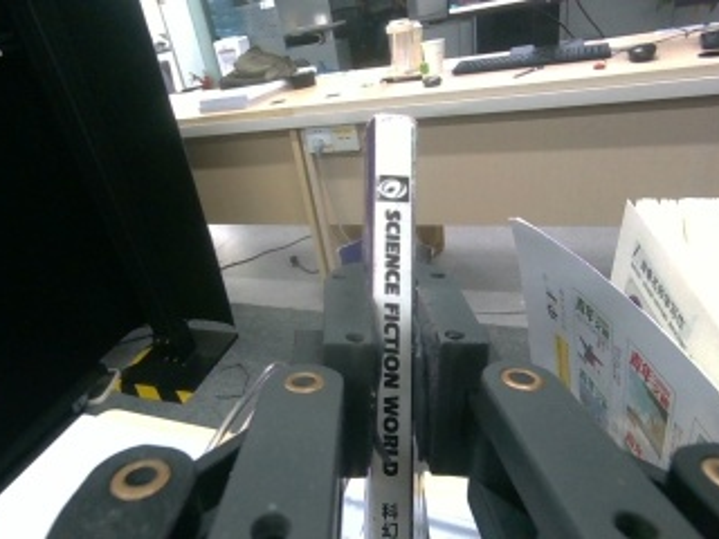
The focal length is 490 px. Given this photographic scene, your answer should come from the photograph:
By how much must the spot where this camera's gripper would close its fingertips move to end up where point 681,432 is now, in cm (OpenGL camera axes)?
(8.3, -3.8, -2.3)

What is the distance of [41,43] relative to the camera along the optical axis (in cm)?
113.4

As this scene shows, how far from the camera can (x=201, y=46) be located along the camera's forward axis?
4342mm

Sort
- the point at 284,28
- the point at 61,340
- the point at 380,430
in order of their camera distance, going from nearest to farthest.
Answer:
the point at 380,430 → the point at 61,340 → the point at 284,28

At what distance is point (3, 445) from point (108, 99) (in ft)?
3.133

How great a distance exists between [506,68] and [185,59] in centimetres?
383.6

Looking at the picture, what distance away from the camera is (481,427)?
0.073 meters

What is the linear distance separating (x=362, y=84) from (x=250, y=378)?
40.67 inches

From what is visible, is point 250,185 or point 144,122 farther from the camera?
point 250,185

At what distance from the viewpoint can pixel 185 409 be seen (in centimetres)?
146.1

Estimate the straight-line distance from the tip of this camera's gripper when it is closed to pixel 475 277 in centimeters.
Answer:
181.5

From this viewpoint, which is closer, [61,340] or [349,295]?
[349,295]

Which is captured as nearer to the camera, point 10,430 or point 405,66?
point 10,430

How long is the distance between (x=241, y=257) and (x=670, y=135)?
5.669 feet

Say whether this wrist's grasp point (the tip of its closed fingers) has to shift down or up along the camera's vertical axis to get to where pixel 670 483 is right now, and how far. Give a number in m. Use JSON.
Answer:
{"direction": "down", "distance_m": 0.019}

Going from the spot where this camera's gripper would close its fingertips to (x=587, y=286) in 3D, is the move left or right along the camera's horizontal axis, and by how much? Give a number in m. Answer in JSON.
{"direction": "right", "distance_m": 0.076}

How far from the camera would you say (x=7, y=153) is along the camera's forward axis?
3.881 ft

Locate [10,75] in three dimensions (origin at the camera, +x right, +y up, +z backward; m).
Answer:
(-0.866, 0.483, -1.166)

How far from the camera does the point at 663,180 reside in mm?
1292

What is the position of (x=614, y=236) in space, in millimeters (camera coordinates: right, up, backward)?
(1008, 130, -1974)

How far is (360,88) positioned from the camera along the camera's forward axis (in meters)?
1.559

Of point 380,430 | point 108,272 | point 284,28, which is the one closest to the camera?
point 380,430

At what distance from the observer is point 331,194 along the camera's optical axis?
162.7cm

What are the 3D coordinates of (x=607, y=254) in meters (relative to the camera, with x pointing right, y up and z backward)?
(0.936, 0.056, -1.881)

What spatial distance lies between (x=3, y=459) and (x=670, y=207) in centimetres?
158.5

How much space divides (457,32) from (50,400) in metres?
3.068

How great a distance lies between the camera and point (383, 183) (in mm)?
89
